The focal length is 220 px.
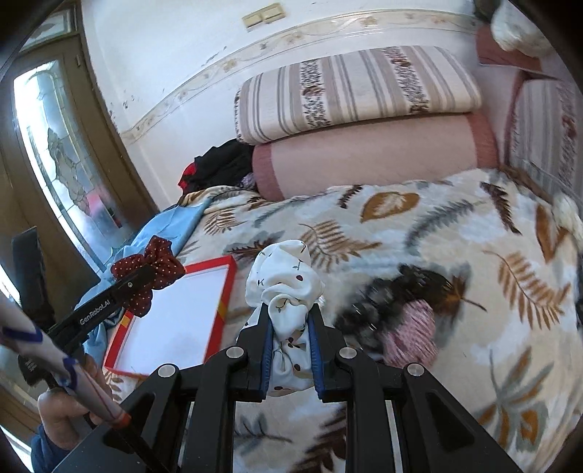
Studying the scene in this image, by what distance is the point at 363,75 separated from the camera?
0.45 m

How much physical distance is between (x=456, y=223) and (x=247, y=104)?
25.68 inches

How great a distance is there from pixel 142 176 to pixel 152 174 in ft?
0.24

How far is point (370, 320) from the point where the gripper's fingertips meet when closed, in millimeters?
136

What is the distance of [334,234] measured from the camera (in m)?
0.44

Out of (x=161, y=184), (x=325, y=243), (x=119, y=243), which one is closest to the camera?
(x=325, y=243)

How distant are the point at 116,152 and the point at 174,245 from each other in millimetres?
927

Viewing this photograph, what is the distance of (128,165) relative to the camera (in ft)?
3.33

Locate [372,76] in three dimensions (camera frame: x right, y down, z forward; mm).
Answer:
(227, -471, 435)

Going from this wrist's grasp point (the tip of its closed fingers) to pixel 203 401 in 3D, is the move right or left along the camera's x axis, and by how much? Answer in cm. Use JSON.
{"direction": "left", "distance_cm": 2.6}

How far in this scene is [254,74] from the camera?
694mm

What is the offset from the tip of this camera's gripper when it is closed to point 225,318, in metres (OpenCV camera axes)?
(-0.104, 0.075, 0.219)

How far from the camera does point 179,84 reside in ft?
2.51

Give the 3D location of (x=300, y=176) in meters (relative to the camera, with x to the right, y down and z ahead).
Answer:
(0.038, -0.225, 0.643)

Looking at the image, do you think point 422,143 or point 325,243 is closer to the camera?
point 325,243

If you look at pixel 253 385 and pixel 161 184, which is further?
pixel 161 184

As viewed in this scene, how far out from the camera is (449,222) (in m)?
0.34

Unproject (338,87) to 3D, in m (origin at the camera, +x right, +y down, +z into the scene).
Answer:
(0.136, -0.443, 0.473)

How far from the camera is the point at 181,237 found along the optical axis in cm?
63.1

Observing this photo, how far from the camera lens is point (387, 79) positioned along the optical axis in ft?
1.36

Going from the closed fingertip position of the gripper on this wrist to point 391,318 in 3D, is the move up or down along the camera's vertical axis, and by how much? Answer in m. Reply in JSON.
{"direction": "down", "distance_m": 0.038}

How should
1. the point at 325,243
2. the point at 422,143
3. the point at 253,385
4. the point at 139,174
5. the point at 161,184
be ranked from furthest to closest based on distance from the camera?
the point at 161,184
the point at 139,174
the point at 422,143
the point at 325,243
the point at 253,385

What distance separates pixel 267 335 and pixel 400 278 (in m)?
0.21

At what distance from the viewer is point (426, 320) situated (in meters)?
0.17

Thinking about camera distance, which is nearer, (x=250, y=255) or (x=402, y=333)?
(x=402, y=333)

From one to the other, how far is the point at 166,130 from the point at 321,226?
106.3cm

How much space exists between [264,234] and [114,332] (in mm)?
459
